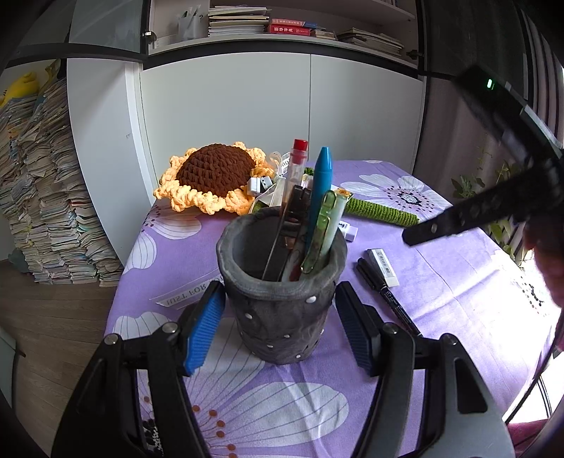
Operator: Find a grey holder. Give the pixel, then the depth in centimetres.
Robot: (x=282, y=286), 9cm
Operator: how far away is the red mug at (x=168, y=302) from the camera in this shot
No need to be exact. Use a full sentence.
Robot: I can't answer that: there isn't a red mug in the photo.
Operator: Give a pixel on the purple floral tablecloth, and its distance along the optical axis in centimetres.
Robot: (x=441, y=310), 17cm
